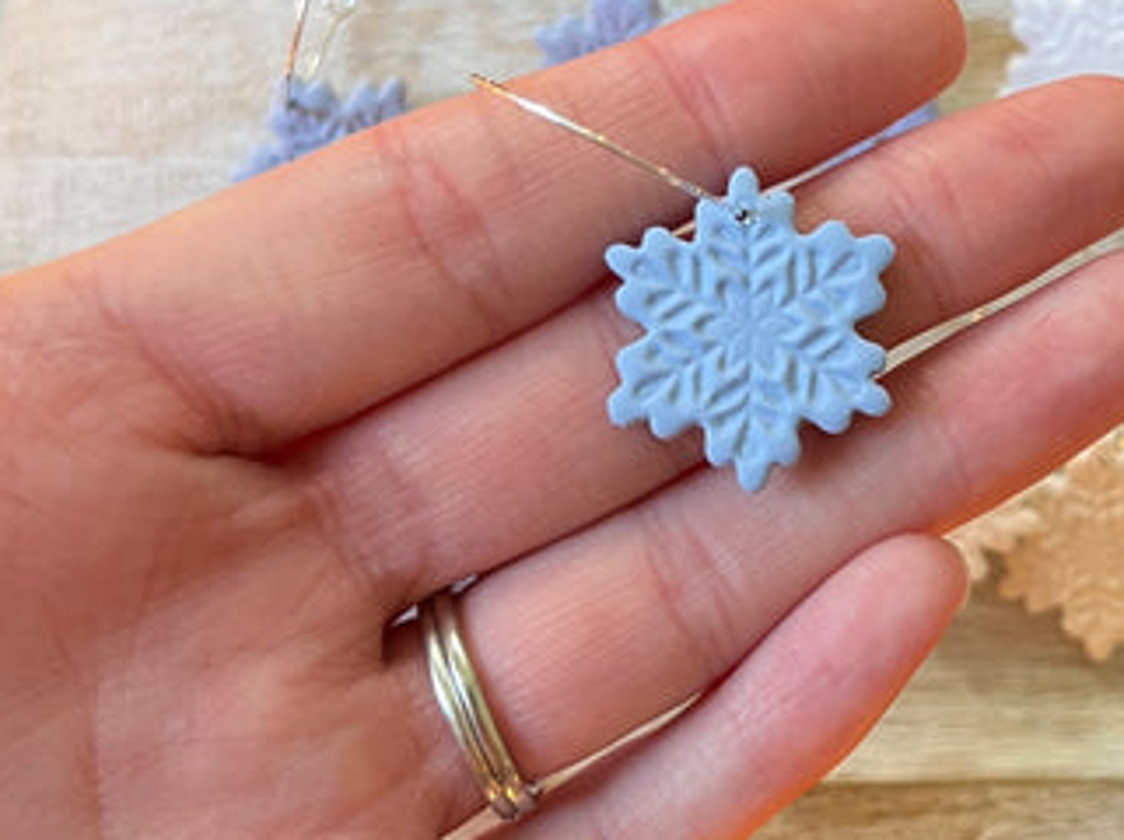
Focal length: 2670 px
The blue snowflake earring at [740, 320]: less than 10 cm from camera? (yes/no)
No

At what distance from the camera does the silver ring appear?
24.6 cm

What's the depth to the beige snowflake charm at [1108, 547]?
28.1 cm

How far is the spot at [50, 810] from where the picture was taken?
24.0 cm

Depth estimate for the spot at [512, 519], please.
25.1 cm

Please tell me the depth of the spot at [726, 589] as seen from the camera.
24.9 cm

The spot at [793, 610] is less than 60 cm from camera, true? (yes/no)
Yes

